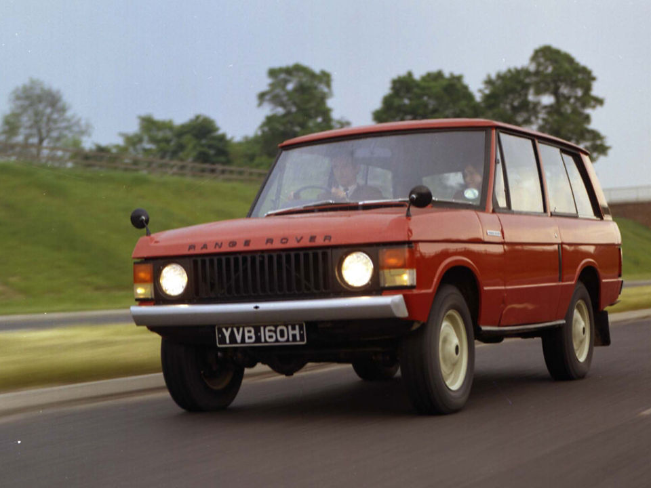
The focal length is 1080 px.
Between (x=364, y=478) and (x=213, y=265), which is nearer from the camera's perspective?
(x=364, y=478)

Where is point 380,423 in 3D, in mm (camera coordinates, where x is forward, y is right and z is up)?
(6979, 353, -1161)

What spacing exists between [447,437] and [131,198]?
131 ft

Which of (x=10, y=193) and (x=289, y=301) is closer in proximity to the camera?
(x=289, y=301)

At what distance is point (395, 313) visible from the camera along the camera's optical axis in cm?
659

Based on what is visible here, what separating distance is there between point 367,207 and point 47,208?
31.2 m

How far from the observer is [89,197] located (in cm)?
4120

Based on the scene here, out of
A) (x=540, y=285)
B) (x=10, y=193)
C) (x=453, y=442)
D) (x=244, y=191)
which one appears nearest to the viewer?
(x=453, y=442)

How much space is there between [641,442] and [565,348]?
3.28 metres

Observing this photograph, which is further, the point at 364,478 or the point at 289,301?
the point at 289,301

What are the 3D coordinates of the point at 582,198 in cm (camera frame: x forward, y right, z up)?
(1039, 247, 43)

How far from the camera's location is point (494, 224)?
7.93 metres

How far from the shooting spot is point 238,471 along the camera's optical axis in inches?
213

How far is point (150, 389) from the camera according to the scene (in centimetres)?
930

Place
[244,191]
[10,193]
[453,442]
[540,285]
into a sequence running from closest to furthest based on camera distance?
[453,442]
[540,285]
[10,193]
[244,191]

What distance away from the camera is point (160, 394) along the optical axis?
9.12m

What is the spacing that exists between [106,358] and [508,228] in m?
4.94

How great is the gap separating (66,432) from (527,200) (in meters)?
4.17

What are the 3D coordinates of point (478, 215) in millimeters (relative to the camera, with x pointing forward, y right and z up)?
(7733, 1096, 207)

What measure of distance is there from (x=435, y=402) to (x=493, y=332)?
1.16 meters

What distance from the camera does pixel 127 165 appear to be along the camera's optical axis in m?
49.8

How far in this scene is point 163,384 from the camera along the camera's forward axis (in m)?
9.49

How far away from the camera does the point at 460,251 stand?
733 cm
